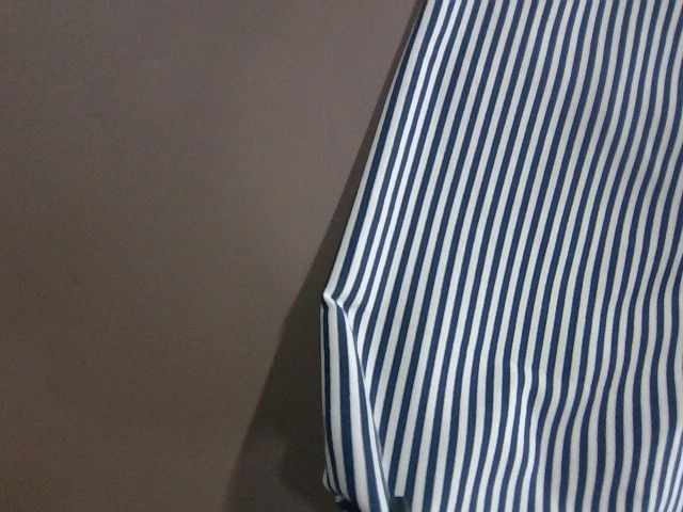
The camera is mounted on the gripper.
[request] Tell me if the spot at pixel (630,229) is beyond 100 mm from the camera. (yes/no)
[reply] yes
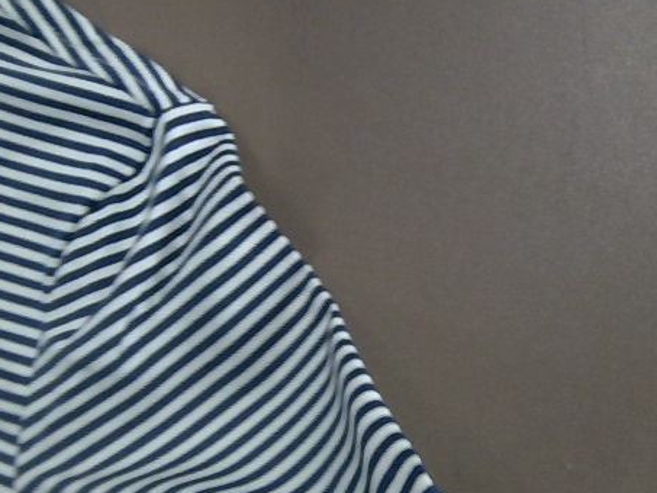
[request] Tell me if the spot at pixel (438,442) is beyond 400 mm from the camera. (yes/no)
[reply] no
